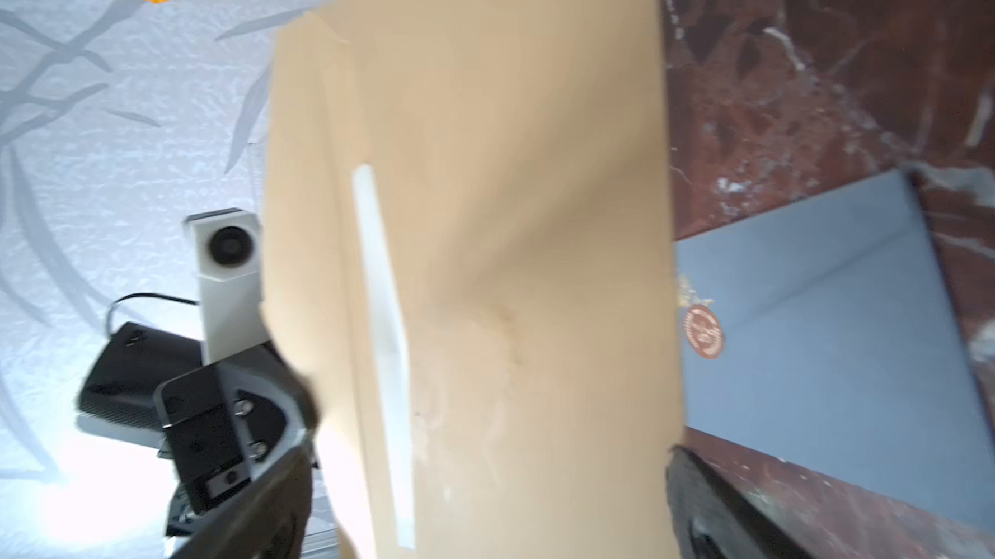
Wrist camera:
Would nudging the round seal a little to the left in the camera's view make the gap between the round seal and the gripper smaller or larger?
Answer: smaller
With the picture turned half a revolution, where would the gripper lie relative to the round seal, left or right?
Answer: right
